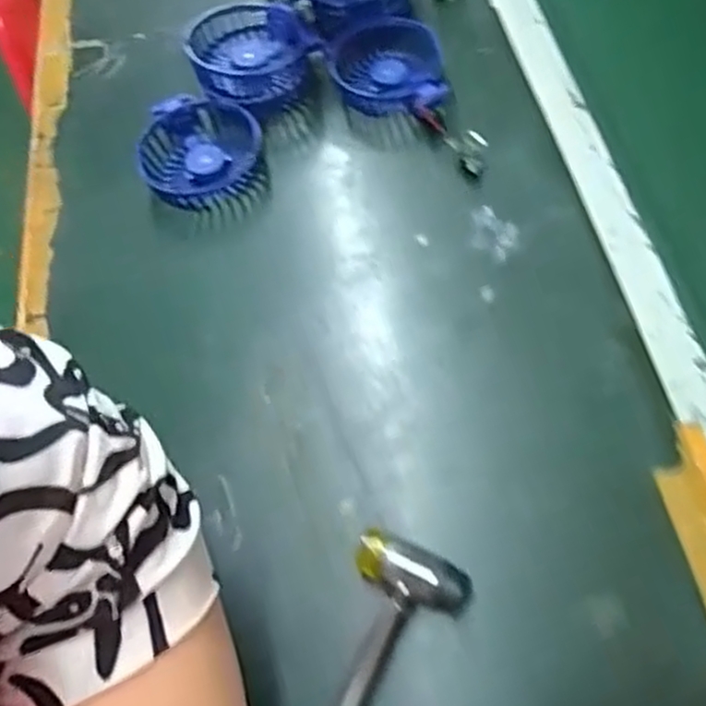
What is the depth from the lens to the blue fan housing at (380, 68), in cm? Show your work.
Opposite edges: (327, 67), (445, 67)
Actual size across the line of sight: about 9.7 cm
Apparent size = 445 - 327 = 118 px
Focal length: about 730 px
Distance = focal length * actual size / apparent size = 730 * 9.7 / 118 = 60.0 cm
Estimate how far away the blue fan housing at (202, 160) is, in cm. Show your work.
Opposite edges: (137, 153), (265, 153)
Actual size across the line of sight: about 9.9 cm
Apparent size = 265 - 137 = 128 px
Distance = focal length * actual size / apparent size = 730 * 9.9 / 128 = 56.5 cm
